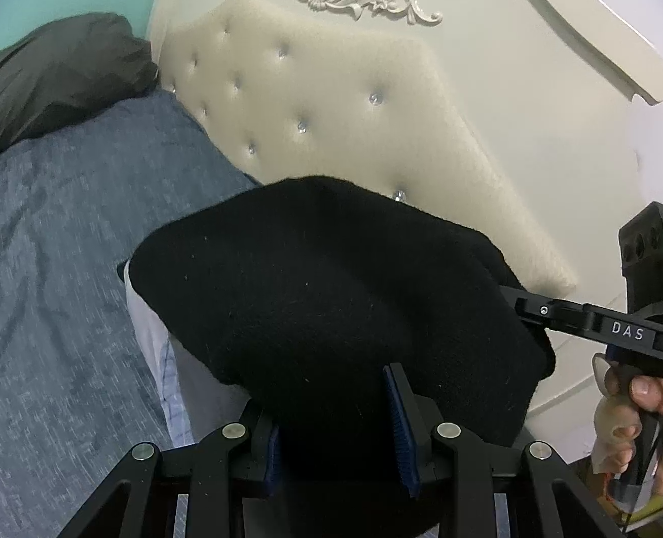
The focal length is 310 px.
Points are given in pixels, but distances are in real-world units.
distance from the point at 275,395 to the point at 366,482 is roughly 4.3 cm
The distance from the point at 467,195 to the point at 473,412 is 29.6 cm.
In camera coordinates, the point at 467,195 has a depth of 34.3 cm.
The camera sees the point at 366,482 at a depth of 8.5 cm.
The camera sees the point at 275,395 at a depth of 8.6 cm.
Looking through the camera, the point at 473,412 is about 10.9 cm away.
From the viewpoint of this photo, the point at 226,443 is 6.7 cm away.
